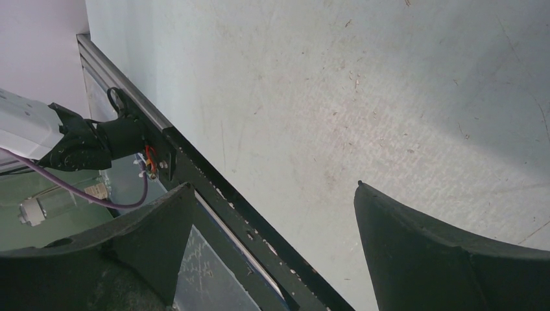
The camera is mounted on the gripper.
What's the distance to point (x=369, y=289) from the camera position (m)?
Estimated at 0.245 m.

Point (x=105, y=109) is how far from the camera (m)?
Approximately 0.607 m.

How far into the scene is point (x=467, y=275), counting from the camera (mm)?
That's 61 mm.

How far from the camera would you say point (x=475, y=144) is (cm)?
It's about 15.6 cm away.

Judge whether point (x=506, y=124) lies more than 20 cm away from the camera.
nope

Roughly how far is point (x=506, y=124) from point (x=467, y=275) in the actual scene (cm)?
Estimated: 12.0 cm.

